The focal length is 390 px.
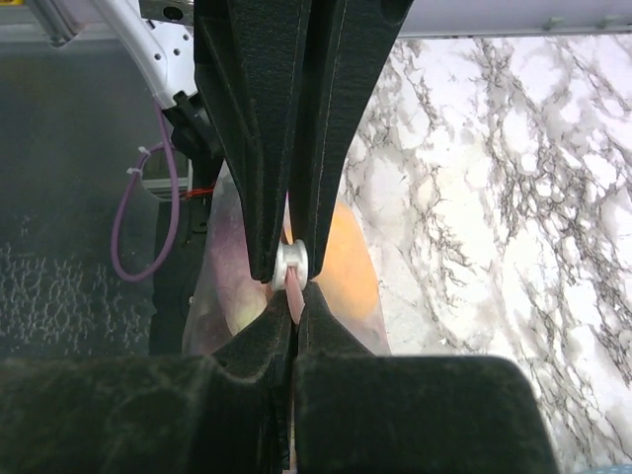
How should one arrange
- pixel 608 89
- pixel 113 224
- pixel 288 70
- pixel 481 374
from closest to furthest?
1. pixel 481 374
2. pixel 288 70
3. pixel 113 224
4. pixel 608 89

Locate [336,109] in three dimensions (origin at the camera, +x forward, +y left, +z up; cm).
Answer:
(9.7, -0.4, 3.3)

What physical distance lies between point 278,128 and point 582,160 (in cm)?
60.3

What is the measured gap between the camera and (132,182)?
50.4cm

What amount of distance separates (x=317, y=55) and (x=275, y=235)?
1.91 inches

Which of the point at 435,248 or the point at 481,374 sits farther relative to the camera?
the point at 435,248

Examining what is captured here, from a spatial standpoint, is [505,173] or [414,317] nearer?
[414,317]

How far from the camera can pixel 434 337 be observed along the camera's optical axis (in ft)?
1.461

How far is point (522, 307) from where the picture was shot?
462 mm

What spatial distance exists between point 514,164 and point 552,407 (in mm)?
316

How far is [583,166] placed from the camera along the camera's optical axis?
0.546 meters

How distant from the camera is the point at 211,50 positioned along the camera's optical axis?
4.37 inches

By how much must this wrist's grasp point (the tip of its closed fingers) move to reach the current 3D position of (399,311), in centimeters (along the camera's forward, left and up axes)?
(30.6, -10.0, -6.5)

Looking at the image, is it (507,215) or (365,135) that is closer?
(507,215)

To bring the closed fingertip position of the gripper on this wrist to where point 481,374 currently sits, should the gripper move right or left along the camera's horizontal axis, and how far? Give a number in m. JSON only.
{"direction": "right", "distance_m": 0.020}

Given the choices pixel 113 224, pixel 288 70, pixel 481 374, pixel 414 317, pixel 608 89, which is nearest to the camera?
pixel 481 374

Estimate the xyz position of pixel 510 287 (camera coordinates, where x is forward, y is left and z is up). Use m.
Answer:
(0.472, -0.234, -0.059)

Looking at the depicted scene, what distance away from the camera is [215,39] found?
0.111 meters

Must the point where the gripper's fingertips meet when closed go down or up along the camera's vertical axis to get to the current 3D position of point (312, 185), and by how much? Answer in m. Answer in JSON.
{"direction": "up", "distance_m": 0.034}

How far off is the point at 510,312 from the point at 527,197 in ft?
0.551

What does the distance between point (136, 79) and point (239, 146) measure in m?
0.558

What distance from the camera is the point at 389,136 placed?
554 mm

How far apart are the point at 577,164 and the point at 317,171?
583mm

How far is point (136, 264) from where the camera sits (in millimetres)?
466

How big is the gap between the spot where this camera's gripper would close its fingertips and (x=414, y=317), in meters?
0.334

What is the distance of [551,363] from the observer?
0.438 metres

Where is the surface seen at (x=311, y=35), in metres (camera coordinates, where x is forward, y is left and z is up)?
(0.095, 0.002, 0.051)
